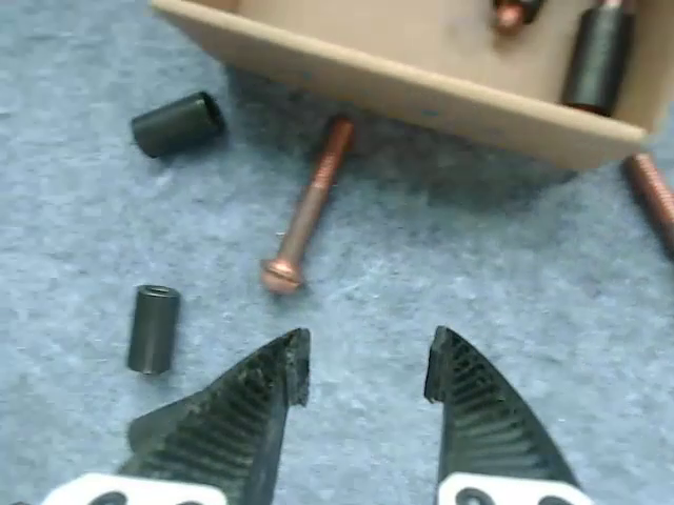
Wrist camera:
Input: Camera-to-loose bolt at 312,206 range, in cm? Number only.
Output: 18.8
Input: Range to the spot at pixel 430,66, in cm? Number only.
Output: 18.4
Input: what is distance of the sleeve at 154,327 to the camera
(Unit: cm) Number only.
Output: 19.5
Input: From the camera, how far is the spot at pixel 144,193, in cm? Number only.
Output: 20.9
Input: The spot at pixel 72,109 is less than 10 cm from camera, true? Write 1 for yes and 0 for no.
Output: 0
